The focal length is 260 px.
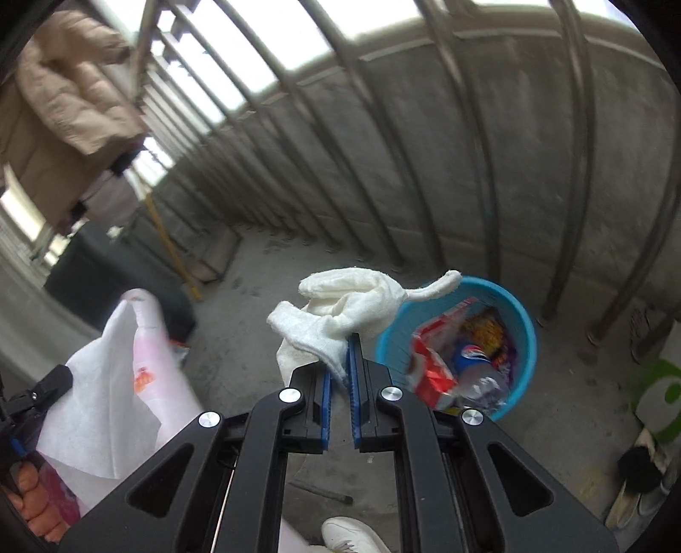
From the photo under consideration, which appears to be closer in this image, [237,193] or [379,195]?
[379,195]

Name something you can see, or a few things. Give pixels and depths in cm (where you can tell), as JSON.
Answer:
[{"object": "white-green box", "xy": [660, 391]}, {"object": "jacket", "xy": [60, 115]}, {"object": "tissue", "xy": [98, 383]}, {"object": "crumpled white cloth", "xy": [341, 304], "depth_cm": 13.4}, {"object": "blue trash basket", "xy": [522, 323], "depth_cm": 32.1}]

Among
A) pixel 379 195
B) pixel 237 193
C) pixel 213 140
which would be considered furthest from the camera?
pixel 237 193

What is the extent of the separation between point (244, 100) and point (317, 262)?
616 mm

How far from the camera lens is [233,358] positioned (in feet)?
2.995

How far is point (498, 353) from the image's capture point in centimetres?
37.6

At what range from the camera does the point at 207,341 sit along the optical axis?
1065 mm

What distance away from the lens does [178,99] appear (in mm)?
643

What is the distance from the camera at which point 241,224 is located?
5.096 ft

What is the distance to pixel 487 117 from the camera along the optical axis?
0.338m

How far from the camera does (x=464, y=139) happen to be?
41.3 cm

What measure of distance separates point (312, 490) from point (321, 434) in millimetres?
631

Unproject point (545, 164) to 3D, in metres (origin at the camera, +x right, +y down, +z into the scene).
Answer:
(0.373, -0.207, 0.325)

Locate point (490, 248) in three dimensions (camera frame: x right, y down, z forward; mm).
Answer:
(295, -61, 446)

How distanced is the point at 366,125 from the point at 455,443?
60.9 centimetres

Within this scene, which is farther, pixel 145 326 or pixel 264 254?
pixel 264 254

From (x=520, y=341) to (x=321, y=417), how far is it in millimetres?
385

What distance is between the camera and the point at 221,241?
1336 millimetres
